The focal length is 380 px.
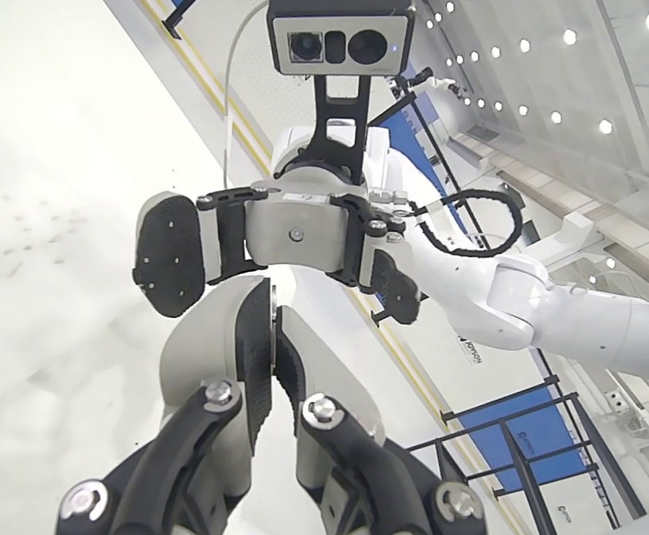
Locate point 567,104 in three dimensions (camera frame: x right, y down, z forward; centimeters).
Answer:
(403.9, -270.3, 698.0)

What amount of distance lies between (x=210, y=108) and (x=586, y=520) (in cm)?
557.7

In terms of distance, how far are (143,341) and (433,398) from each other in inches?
217.27

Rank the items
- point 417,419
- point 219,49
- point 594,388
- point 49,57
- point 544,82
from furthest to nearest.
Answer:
point 544,82
point 594,388
point 417,419
point 219,49
point 49,57

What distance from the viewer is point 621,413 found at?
5.268 metres

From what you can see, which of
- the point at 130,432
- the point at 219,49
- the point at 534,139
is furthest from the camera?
the point at 534,139

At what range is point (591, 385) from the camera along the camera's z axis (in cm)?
545.4

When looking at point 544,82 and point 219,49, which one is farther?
point 544,82

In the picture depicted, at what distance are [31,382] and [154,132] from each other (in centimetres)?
39.4

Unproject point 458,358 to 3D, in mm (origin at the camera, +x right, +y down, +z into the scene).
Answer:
(1718, 1177, 4985)

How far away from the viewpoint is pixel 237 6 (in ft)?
9.307

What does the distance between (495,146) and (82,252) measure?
8796mm

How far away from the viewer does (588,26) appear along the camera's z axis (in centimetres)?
592.5

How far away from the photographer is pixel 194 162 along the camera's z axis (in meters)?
0.580

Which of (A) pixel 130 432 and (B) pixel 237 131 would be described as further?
(B) pixel 237 131

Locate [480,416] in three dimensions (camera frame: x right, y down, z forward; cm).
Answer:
(178.0, 168.7, 433.6)

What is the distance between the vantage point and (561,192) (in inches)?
272.55

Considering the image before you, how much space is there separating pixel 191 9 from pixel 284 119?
1030 mm

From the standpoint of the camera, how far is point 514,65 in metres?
7.591

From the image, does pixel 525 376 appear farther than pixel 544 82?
No

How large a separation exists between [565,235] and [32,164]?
6941 millimetres

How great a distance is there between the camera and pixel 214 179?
0.620m

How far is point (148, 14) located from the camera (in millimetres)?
2694
